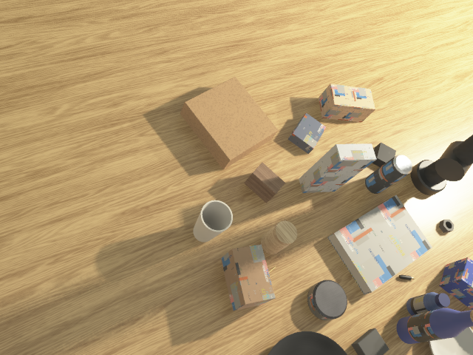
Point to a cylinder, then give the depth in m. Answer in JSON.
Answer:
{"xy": [278, 237], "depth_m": 0.989}

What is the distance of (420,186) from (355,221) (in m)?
0.261

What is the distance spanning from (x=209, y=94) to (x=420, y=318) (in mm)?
698

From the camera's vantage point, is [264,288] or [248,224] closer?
[264,288]

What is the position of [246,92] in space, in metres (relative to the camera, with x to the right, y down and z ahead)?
(0.025, -0.213, 1.164)

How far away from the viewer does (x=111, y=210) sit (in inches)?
38.93

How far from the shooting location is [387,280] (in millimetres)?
1097

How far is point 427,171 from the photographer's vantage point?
49.49 inches

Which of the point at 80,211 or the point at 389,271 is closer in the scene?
the point at 80,211

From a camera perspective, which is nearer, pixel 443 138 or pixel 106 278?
pixel 106 278

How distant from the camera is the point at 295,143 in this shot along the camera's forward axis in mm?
1210

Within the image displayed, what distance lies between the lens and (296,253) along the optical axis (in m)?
1.086

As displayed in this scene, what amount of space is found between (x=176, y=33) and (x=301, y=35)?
1.254ft

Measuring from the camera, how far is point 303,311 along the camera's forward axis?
40.66 inches

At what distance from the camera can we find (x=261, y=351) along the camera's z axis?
3.176 ft

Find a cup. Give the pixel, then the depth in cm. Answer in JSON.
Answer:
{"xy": [213, 219], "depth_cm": 101.7}

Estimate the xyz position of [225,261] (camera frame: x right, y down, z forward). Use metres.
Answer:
(-0.023, 0.178, 0.993)

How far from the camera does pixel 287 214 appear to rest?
1.120m

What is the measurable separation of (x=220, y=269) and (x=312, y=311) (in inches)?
8.84
